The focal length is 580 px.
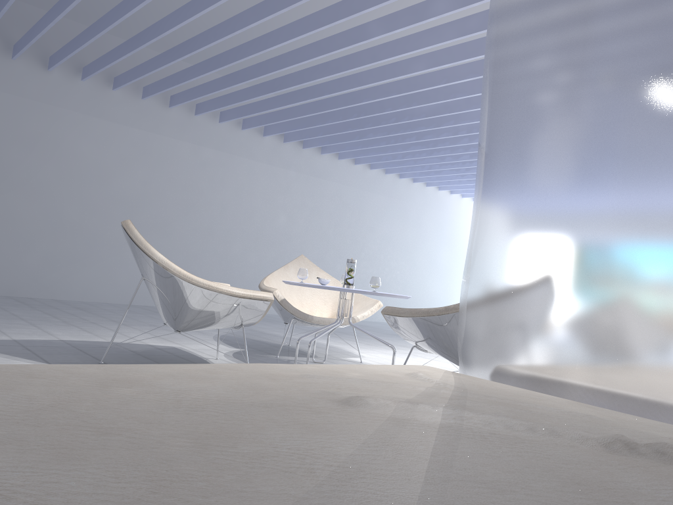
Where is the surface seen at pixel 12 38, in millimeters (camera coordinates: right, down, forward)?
(-3370, -2227, 6068)

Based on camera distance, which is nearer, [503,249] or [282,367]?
[282,367]

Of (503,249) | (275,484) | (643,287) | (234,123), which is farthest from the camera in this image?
(234,123)

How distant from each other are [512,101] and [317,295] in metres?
3.35

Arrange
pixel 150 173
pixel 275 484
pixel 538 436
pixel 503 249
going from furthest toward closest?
pixel 150 173 → pixel 503 249 → pixel 538 436 → pixel 275 484

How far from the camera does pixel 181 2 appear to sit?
567 centimetres

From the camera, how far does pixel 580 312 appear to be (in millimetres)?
1239

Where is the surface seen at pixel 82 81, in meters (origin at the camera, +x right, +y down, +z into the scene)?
(-2.85, -1.91, 6.53)

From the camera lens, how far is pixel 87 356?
3.18 m

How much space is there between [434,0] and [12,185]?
15.4 feet

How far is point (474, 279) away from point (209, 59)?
5.01 meters

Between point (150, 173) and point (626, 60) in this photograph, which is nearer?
point (626, 60)

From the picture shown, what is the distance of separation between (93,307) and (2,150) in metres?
1.88

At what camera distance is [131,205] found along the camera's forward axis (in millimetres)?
6947

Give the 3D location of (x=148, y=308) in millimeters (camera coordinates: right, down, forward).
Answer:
(-2200, 651, 6832)

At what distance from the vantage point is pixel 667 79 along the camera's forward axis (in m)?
1.16

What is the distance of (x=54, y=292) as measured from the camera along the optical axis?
253 inches

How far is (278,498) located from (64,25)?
7.17m

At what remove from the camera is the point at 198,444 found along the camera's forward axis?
0.53 meters

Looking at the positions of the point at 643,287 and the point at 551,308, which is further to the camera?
the point at 551,308

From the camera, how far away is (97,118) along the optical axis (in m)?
6.66

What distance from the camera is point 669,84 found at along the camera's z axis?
1.15 metres

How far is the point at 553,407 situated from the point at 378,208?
8761mm
